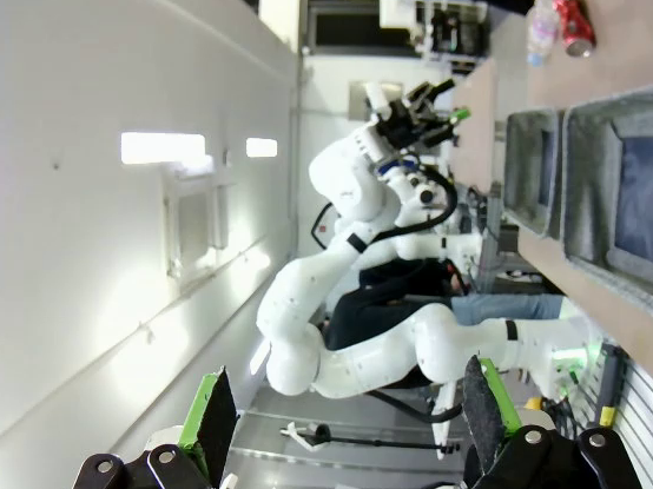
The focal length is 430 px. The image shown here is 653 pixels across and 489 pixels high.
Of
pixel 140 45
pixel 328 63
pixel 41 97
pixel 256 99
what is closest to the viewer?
pixel 41 97

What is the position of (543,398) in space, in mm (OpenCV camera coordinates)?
(566, 395, 973)

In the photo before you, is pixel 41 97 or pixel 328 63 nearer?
pixel 41 97

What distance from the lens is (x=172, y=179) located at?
274.0cm

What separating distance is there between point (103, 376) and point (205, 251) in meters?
1.382

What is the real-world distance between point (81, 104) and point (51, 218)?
1.975 feet

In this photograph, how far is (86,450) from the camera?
1.891 m

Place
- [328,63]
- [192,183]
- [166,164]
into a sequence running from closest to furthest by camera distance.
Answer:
[166,164], [192,183], [328,63]

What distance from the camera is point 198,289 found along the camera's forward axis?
10.281 feet

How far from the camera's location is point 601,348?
0.696 meters

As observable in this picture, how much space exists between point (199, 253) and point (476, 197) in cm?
209.7

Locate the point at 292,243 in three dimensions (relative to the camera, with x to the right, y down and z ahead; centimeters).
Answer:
(-43.7, -1.6, 562.1)

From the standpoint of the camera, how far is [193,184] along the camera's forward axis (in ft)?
9.911

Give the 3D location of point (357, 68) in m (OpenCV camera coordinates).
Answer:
(0.414, -2.321, 5.390)

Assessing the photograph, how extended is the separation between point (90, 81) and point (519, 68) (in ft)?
10.576

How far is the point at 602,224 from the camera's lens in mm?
527

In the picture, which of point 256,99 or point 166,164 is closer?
point 166,164

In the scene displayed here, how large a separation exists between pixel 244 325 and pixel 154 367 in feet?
5.161

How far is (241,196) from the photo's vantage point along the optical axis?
389.6 centimetres

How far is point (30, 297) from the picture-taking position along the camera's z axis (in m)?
1.599

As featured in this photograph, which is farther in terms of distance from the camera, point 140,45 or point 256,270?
point 256,270

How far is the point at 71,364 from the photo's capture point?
1.850 m

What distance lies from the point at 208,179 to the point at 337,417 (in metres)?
2.788
